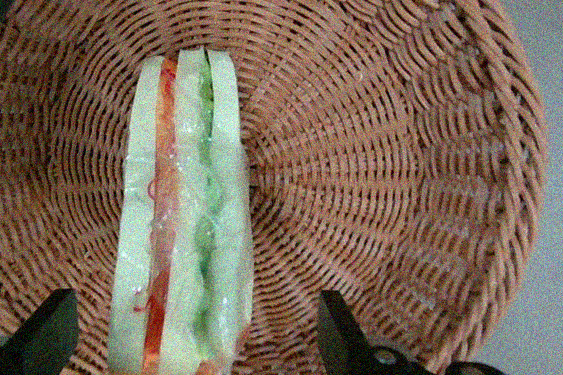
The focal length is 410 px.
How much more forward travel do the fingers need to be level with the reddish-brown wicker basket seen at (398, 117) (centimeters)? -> About 6.7 centimetres.
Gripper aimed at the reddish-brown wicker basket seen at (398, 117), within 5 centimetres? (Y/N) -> N.
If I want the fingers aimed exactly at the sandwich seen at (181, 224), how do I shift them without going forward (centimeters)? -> 0.6 centimetres left and 3.2 centimetres up.
